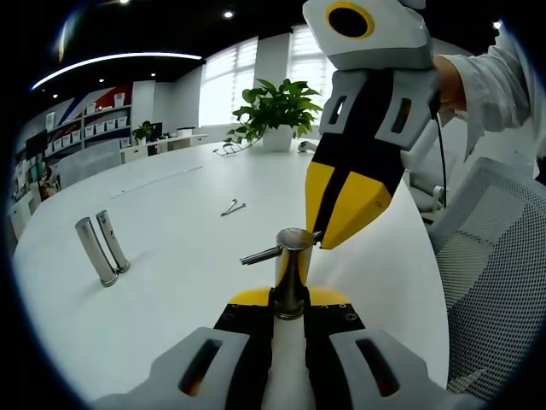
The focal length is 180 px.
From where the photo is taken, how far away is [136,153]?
1.84 m

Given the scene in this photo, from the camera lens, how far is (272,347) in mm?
88

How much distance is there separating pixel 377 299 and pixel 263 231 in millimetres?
145

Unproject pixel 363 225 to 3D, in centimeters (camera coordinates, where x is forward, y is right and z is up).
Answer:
(9.2, 4.3, -1.0)

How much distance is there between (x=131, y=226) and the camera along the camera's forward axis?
0.19 m

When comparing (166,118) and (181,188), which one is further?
(166,118)

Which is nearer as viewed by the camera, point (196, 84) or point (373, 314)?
point (373, 314)

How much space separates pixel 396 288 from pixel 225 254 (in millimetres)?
168

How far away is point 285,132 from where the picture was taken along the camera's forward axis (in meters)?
0.74

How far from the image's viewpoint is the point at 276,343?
9.1 centimetres

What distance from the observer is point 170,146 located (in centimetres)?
296.5

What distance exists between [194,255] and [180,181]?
0.28 metres

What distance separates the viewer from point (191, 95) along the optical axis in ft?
11.06

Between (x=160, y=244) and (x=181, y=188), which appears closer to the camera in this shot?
(x=160, y=244)

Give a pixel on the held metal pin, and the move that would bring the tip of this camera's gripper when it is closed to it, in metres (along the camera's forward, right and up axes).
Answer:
[292, 266], offset (-0.030, 0.000, 0.030)

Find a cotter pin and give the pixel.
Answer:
(258, 254)

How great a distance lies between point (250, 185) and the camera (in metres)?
0.35

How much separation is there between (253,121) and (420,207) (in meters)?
1.24

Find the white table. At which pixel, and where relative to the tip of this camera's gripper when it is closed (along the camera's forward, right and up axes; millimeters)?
(188, 291), offset (4, -82, -9)

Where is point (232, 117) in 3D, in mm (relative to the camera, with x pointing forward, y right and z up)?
(3016, -1012, 1719)
